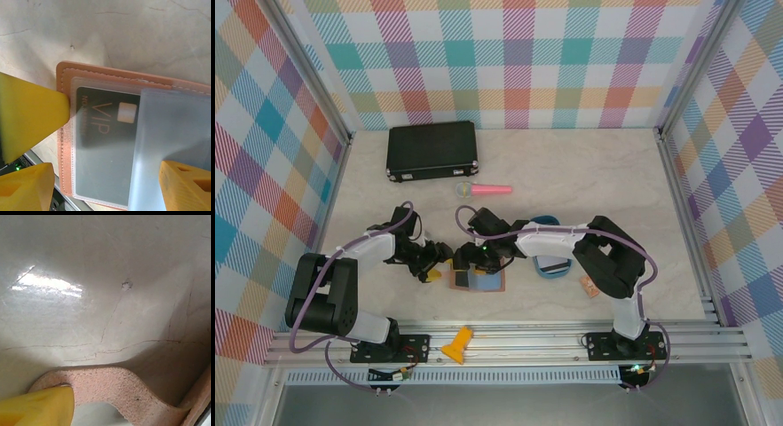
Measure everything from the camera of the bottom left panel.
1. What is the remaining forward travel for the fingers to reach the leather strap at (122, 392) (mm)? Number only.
13
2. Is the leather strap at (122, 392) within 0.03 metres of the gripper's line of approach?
Yes
